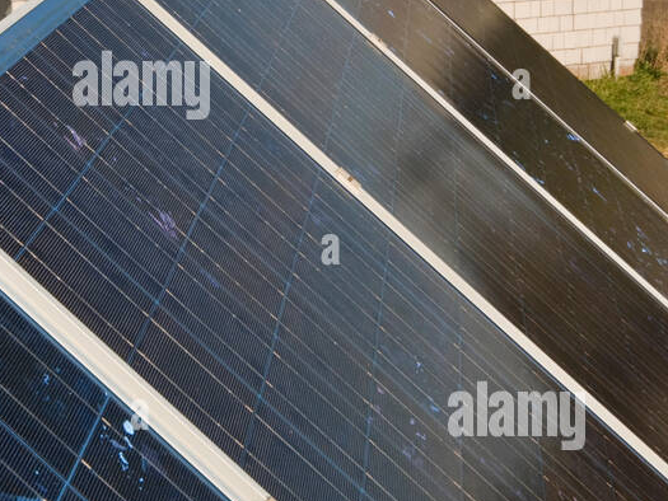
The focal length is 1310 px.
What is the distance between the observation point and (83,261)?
248 centimetres

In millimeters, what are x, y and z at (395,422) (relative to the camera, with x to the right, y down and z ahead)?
(118, 344, 2713)

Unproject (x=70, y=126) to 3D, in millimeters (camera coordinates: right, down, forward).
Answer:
(-573, -269, 2809)

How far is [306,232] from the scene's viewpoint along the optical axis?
3086 millimetres

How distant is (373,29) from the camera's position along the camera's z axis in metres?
4.75

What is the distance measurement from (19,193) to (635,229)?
2962 mm

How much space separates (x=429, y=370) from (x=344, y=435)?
0.43m

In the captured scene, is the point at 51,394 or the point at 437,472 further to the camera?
the point at 437,472

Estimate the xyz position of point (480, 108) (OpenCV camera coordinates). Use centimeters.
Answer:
(52, -51, 477)

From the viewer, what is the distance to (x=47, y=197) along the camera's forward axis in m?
2.57

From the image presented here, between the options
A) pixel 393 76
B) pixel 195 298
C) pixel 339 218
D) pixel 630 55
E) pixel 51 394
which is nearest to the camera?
pixel 51 394

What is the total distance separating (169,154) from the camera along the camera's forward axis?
118 inches

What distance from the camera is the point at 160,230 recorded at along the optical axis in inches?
108

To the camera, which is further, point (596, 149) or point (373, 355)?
point (596, 149)

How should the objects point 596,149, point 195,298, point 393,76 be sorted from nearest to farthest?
point 195,298 → point 393,76 → point 596,149

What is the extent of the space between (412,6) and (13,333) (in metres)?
3.63

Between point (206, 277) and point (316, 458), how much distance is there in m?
0.47

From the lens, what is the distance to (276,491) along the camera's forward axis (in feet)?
7.51

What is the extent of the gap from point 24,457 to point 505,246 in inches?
80.5

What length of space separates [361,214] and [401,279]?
228mm

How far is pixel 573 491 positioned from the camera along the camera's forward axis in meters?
2.91

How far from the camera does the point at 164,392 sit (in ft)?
7.59

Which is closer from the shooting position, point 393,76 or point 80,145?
point 80,145
